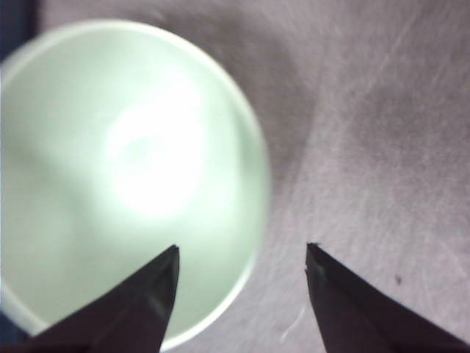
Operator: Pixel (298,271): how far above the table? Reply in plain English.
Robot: Pixel (298,271) is 0.0 inches above the table.
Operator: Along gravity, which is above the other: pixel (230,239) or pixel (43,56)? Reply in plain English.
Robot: The one that's higher is pixel (43,56).
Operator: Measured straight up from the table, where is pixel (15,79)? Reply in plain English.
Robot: Relative to the table, the height of pixel (15,79) is 1.9 inches.
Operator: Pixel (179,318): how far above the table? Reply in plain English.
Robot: Relative to the table, the height of pixel (179,318) is 1.9 inches.
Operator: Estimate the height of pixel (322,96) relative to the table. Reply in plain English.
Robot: Pixel (322,96) is 0.0 inches above the table.
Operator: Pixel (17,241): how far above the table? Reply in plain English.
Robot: Measured up from the table, pixel (17,241) is at 1.5 inches.
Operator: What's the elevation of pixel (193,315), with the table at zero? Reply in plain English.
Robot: Measured up from the table, pixel (193,315) is at 1.9 inches.
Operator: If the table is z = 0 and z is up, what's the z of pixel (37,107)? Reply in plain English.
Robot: Relative to the table, the height of pixel (37,107) is 1.4 inches.
